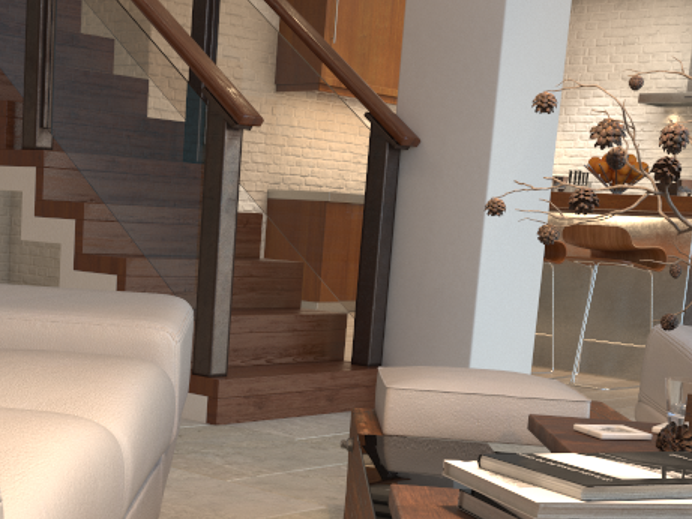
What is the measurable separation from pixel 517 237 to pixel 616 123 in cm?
315

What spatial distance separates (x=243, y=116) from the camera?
14.5 feet

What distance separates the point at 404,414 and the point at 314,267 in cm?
283

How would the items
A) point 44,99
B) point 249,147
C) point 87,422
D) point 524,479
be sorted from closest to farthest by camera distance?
point 524,479 → point 87,422 → point 44,99 → point 249,147

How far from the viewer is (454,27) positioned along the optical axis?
5.12 metres

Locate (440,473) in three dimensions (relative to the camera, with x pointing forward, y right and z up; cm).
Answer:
(219, 16, -36)

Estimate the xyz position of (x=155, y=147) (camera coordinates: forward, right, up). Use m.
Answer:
(4.74, -0.68, 0.40)

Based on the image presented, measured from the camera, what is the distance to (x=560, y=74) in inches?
210

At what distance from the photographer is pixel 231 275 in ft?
14.9

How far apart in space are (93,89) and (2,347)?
7.71 ft

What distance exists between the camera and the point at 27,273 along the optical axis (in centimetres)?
1027

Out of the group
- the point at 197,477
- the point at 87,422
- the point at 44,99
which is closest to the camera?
the point at 87,422

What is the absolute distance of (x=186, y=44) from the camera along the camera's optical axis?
463 cm

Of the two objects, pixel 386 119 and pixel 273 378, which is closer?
pixel 273 378

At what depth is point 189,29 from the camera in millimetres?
5904

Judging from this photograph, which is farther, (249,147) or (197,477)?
(249,147)

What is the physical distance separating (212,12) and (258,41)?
0.30 metres

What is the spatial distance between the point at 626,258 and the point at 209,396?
2.97m

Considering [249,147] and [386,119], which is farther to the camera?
[249,147]

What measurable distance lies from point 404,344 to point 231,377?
2.98 ft

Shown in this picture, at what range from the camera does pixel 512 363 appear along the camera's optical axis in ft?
17.3

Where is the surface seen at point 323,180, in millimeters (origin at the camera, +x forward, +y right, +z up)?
(5416, -96, 309)

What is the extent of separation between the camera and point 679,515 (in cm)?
144
